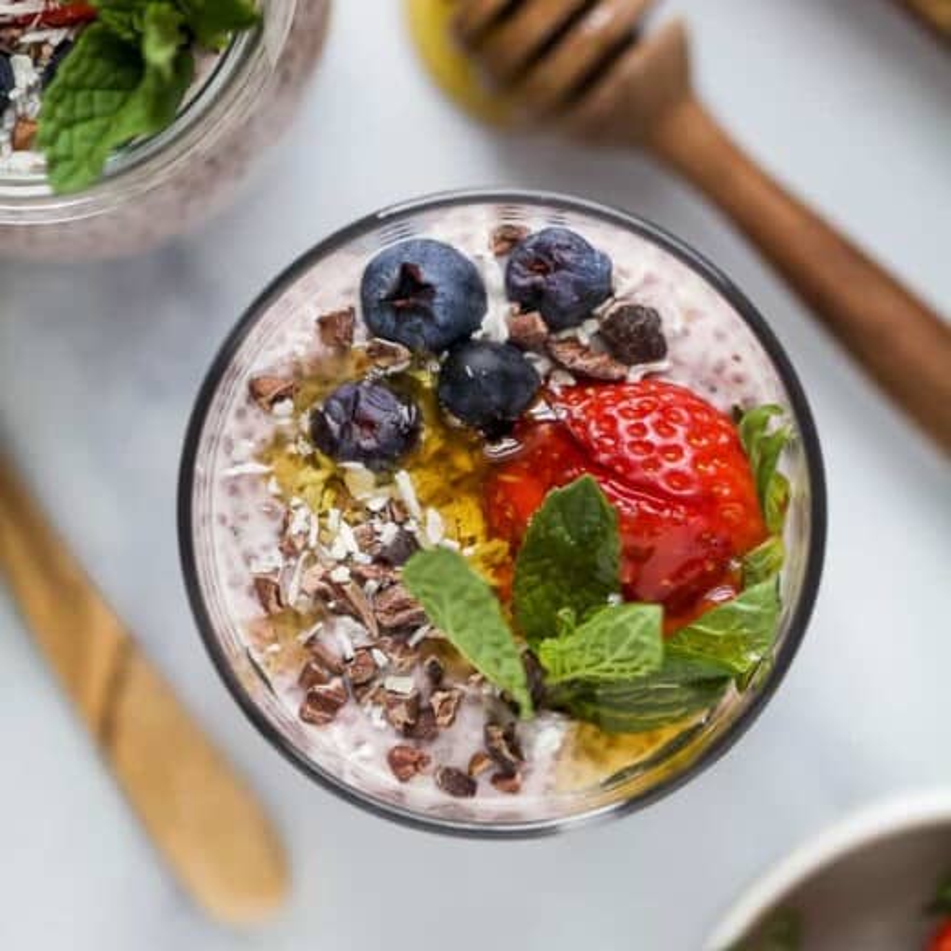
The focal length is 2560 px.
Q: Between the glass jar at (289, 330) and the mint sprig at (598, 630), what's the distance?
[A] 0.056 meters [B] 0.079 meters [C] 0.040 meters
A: [A] 0.056 meters
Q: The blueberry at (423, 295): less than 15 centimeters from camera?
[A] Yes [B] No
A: [B] No
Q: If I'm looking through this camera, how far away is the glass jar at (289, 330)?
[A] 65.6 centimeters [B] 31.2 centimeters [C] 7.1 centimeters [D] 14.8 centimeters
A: [B] 31.2 centimeters
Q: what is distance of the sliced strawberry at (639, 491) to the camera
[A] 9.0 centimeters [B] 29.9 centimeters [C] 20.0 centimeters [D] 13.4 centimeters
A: [B] 29.9 centimeters
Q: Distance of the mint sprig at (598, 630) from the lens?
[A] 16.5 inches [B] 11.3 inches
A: [B] 11.3 inches
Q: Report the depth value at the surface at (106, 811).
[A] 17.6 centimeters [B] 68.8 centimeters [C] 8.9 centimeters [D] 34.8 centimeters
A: [D] 34.8 centimeters
